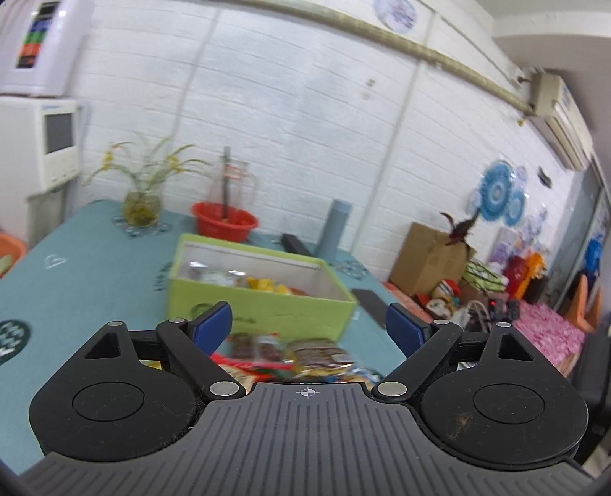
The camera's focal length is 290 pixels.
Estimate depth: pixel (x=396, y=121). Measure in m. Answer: The camera is 0.888 meters from pixel (x=396, y=121).
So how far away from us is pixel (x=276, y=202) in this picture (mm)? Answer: The depth is 873 millimeters.
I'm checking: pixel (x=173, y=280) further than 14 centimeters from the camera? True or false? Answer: true
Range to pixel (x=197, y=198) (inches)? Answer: The camera is 31.2 inches from pixel (x=197, y=198).
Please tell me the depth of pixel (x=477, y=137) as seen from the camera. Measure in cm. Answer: Approximately 101.9 centimeters.
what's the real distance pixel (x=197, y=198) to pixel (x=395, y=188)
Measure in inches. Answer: It comes to 26.4 inches.
